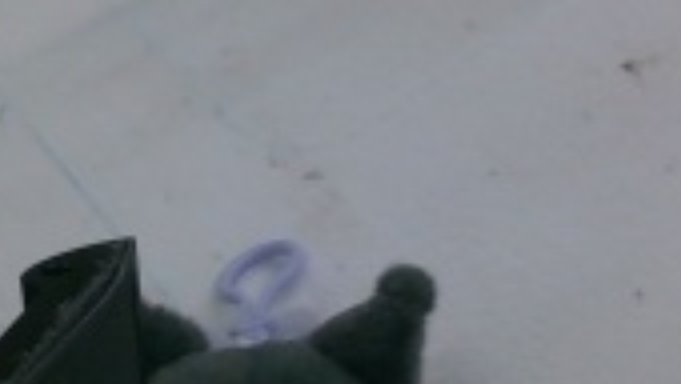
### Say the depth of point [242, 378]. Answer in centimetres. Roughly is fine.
Depth: 19 cm.

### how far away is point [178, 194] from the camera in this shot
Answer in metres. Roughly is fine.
I'd say 0.28 m.

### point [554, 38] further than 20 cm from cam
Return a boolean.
True

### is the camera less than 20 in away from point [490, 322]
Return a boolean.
True

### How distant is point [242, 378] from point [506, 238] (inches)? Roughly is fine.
4 in

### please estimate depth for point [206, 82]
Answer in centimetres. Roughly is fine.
Somewhere near 31 cm.

